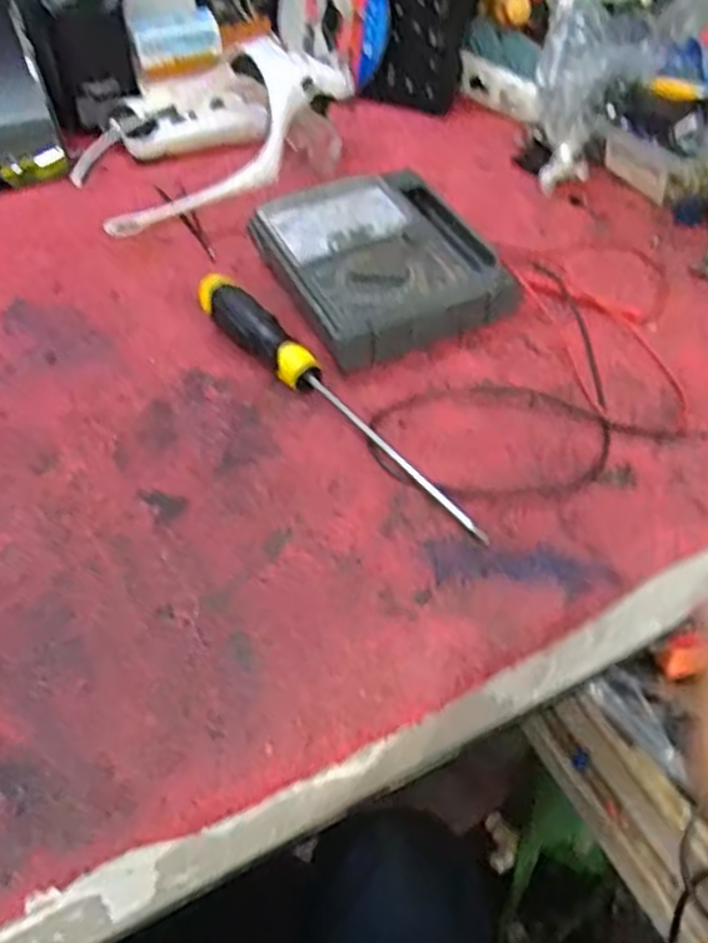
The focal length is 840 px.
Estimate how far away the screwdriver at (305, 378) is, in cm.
46.5
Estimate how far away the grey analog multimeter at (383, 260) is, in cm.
53.5
